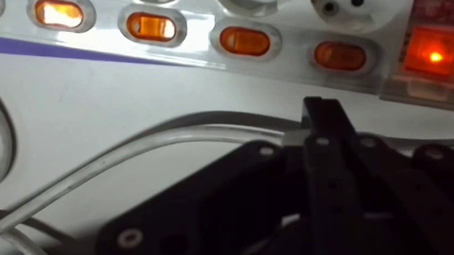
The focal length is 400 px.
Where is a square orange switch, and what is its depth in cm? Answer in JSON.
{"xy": [438, 43], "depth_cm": 17.0}
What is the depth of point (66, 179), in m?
0.245
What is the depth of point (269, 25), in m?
0.173
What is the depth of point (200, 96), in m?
0.231
